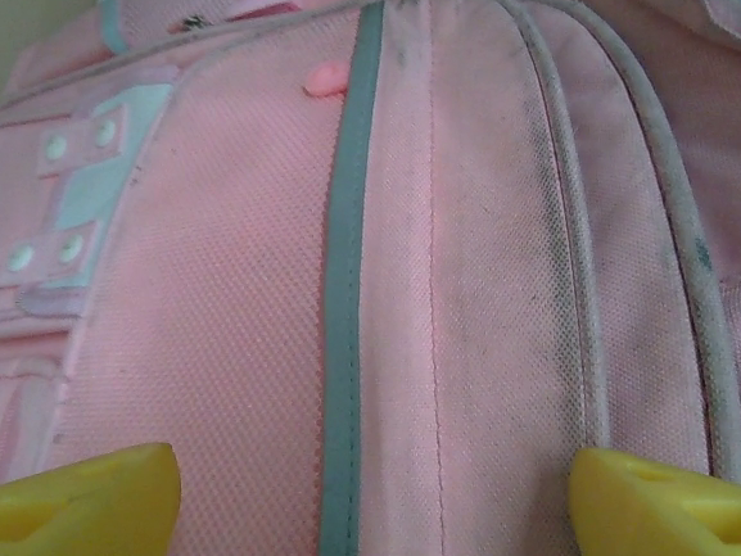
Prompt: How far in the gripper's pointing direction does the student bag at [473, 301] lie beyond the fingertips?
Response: about 3.5 centimetres

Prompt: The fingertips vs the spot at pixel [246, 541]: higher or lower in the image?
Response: higher

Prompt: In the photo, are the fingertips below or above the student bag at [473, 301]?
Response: below

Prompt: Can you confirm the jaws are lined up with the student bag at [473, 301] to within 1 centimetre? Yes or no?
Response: no

